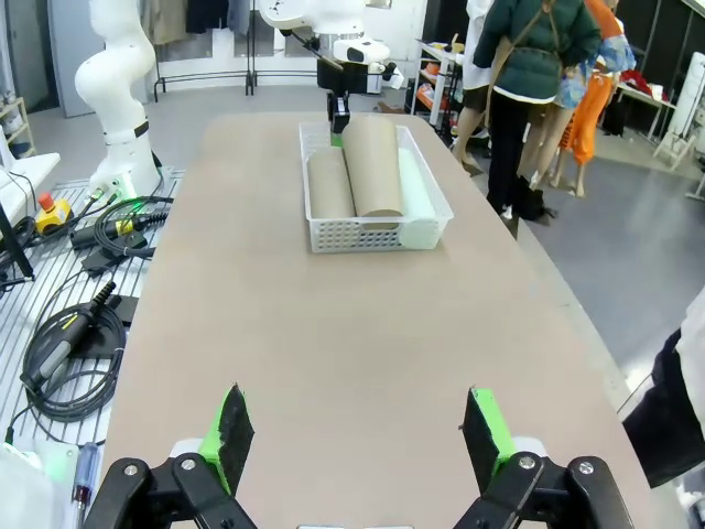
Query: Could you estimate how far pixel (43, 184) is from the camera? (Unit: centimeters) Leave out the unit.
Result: 90.4
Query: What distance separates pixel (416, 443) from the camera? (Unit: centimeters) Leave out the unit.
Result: 38.6
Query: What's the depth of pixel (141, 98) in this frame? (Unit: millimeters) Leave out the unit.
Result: 3267
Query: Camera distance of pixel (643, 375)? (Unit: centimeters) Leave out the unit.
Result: 149.5
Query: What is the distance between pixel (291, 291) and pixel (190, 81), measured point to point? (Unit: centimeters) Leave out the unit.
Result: 393.7
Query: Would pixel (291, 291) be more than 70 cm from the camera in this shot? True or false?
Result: False.
